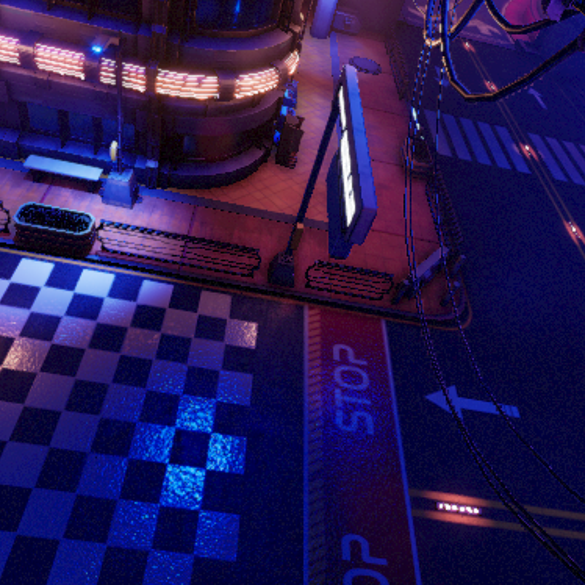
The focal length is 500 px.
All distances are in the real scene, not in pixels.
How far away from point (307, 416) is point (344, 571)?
3629 millimetres

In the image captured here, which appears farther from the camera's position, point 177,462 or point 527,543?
point 527,543

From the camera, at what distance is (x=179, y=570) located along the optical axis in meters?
10.7

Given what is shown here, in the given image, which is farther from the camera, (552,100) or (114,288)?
(552,100)

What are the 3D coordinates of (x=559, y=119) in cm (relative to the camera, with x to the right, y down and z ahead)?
(1648, -1085, 3132)

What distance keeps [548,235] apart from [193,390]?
677 inches

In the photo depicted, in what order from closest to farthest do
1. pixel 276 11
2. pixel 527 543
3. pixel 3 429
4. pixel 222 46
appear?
pixel 3 429 → pixel 527 543 → pixel 222 46 → pixel 276 11

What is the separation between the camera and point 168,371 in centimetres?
1352

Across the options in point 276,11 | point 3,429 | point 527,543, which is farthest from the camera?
point 276,11

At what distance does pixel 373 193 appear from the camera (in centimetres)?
812

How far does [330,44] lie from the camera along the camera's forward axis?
3065 cm

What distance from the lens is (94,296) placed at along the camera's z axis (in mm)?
14481

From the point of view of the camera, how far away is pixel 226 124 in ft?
54.9

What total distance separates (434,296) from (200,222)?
852 centimetres

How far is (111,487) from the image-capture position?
37.2 feet

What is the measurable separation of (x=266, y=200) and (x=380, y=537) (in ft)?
38.8

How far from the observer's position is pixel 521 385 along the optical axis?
16.3 metres

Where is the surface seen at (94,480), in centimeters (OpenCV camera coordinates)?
(-447, 419, 1134)

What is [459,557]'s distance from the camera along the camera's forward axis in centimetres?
1236

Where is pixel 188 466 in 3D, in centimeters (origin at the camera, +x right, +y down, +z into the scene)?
(-250, 409, 1207)

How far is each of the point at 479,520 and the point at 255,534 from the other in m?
5.66

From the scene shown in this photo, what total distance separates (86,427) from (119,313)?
3.49 m
